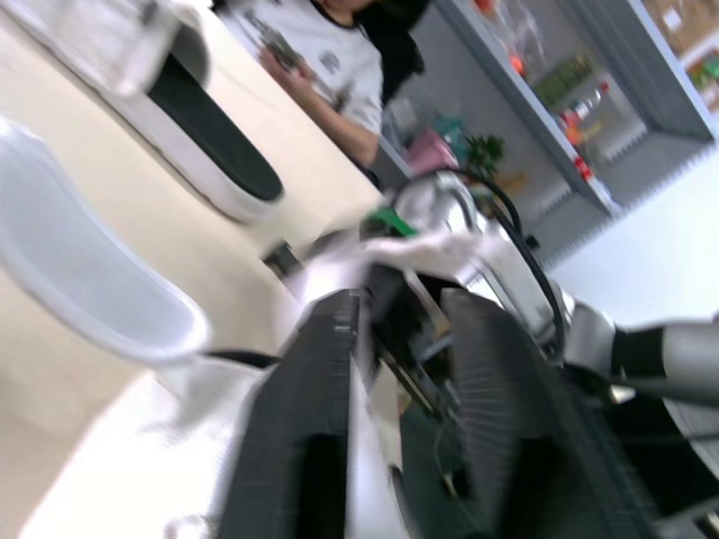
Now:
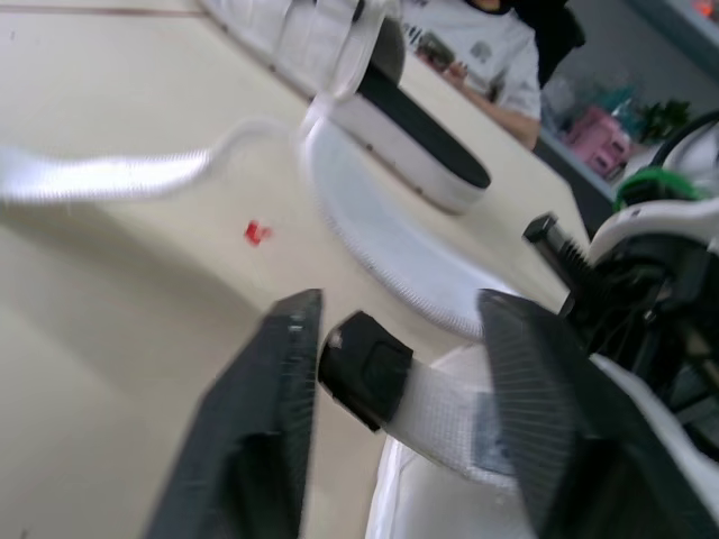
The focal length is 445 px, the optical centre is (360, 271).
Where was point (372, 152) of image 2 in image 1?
[160, 154]
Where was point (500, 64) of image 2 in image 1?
[347, 77]
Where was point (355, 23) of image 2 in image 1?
[146, 24]
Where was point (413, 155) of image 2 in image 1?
[202, 164]
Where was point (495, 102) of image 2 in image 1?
[341, 113]
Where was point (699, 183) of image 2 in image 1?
[416, 223]
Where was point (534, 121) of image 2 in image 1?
[374, 136]
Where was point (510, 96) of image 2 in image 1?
[355, 109]
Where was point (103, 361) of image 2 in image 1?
out of view
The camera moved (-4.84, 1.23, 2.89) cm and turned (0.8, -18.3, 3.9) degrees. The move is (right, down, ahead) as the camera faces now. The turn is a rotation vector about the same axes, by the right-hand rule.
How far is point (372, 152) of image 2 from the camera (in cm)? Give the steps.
In image 1: (160, 154)
Lens distortion: small
Corrected for the turn = (160, 154) rotated by (-0.8, 18.3, -3.9) degrees = (308, 178)
Parallax in x = 308 - 372 = -64 px
Pixels from centre = 308 - 360 = -52 px
Depth = (focal length * move right - pixels from centre * move ahead) / parallax = (445 * (-4.84) - (-52) * 2.89) / (-64) = (-2153.8 - (-150.28)) / (-64) = -2003.52 / (-64) = 31.3 cm
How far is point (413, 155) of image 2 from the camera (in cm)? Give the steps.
In image 1: (202, 164)
Lens distortion: small
Corrected for the turn = (202, 164) rotated by (-0.8, 18.3, -3.9) degrees = (344, 182)
Parallax in x = 344 - 413 = -69 px
Pixels from centre = 344 - 360 = -16 px
Depth = (focal length * move right - pixels from centre * move ahead) / parallax = (445 * (-4.84) - (-16) * 2.89) / (-69) = (-2153.8 - (-46.24)) / (-69) = -2107.56 / (-69) = 30.5 cm
